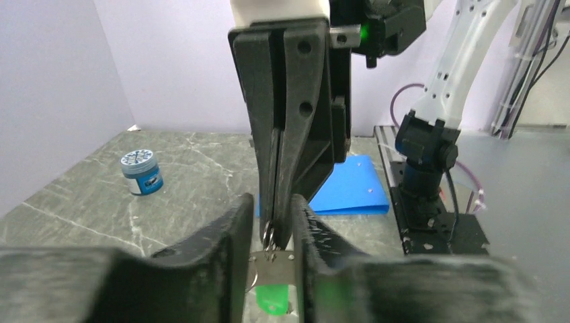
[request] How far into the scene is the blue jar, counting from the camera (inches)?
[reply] approx. 21.4 inches
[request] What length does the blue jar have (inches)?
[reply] approx. 3.5 inches
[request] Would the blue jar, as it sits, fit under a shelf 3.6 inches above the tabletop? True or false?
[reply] true
